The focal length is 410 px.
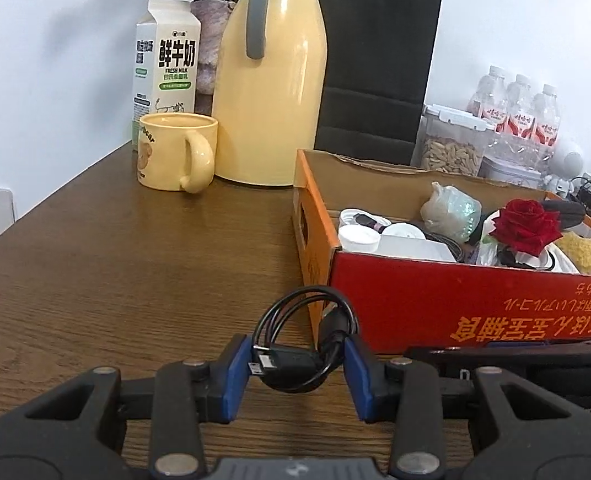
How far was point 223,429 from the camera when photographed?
0.18 meters

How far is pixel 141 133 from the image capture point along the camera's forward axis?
0.44 meters

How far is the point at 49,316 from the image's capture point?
9.28 inches

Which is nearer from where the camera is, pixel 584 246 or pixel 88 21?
pixel 584 246

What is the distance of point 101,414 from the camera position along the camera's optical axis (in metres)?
0.07

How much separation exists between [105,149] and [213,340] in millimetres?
639

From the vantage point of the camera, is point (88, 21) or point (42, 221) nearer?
point (42, 221)

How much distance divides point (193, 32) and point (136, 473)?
579mm

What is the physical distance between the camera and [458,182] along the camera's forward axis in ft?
1.44

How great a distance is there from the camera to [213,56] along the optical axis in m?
0.55

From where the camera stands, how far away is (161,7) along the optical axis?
492 mm

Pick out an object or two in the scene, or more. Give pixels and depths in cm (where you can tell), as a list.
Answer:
- milk carton (167,63): 50.9 cm
- black paper bag (376,57): 57.2 cm
- yellow mug (175,151): 43.2 cm
- coiled black USB cable (302,344)
- yellow thermos (272,90): 45.7 cm
- red cardboard box (467,311): 22.7 cm

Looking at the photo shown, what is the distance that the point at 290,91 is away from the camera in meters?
0.47

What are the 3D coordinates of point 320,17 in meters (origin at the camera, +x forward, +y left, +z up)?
(0.466, -0.031, 0.281)

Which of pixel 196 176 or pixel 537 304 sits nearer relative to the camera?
pixel 537 304

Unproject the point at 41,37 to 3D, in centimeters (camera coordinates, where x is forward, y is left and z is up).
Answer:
(63.5, 50.9, 40.7)

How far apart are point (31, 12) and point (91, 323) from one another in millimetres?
751

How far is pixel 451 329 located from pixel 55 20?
842mm
